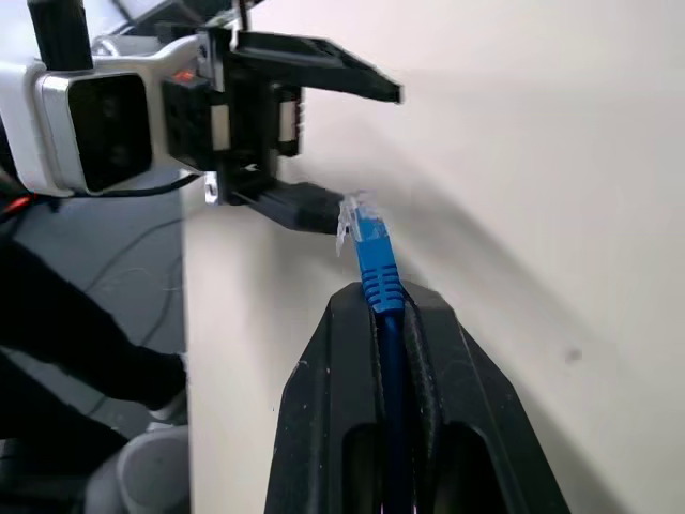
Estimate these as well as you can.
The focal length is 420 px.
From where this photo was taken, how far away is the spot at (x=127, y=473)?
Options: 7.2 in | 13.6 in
13.6 in
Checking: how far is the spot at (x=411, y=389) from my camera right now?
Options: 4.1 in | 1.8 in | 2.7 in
2.7 in
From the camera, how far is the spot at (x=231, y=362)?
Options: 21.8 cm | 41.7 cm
21.8 cm
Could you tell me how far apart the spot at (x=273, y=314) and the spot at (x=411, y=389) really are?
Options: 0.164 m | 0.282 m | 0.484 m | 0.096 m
0.164 m
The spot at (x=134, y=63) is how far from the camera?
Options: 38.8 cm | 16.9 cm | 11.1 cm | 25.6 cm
16.9 cm
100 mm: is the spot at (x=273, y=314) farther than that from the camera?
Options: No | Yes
Yes
